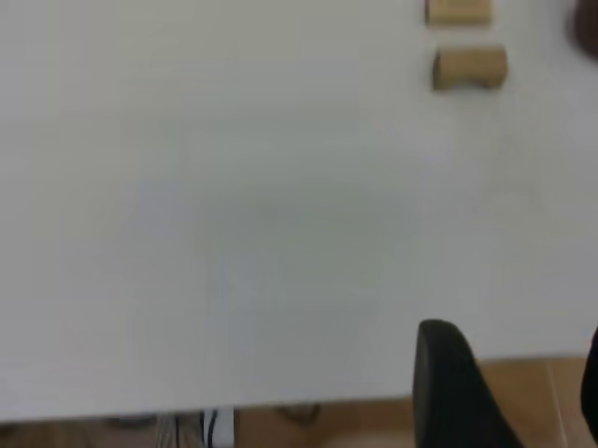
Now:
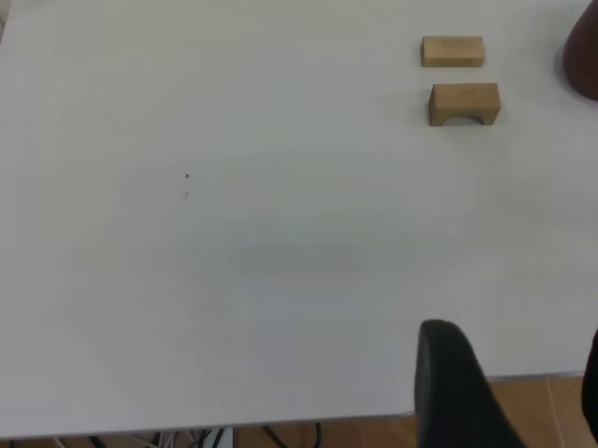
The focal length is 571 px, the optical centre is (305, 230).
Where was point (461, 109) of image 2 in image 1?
[466, 75]
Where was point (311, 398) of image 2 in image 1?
[311, 378]
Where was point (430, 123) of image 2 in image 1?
[435, 87]
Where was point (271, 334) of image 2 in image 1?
[270, 314]
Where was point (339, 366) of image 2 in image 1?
[339, 346]
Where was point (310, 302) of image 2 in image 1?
[309, 281]
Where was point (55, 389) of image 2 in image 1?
[53, 371]
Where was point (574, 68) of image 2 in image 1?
[586, 29]
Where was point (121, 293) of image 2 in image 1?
[116, 272]
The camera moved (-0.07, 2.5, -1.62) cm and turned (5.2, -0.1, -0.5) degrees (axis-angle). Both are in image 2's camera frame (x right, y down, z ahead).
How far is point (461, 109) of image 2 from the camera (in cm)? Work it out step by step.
In image 1: (466, 75)
Lens distortion: small
With the camera's turn undone = (466, 75) rotated by (-5.2, 0.1, 0.5) degrees = (465, 131)
Disparity in y = 131 - 109 = 22 px
Pixels from centre = 131 - 230 = -99 px
Depth = (focal length * move down - pixels from centre * move ahead) / disparity = (571 * 2.5 - (-99) * (-1.62)) / 22 = (1427.5 - 160.38) / 22 = 1267.12 / 22 = 57.6 cm
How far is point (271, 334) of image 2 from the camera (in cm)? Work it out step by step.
In image 1: (270, 314)
Lens distortion: small
With the camera's turn undone = (270, 314) rotated by (-5.2, 0.1, 0.5) degrees = (269, 367)
Disparity in y = 367 - 334 = 33 px
Pixels from centre = 367 - 230 = 137 px
Depth = (focal length * move down - pixels from centre * move ahead) / disparity = (571 * 2.5 - 137 * (-1.62)) / 33 = (1427.5 - (-221.94)) / 33 = 1649.44 / 33 = 50.0 cm
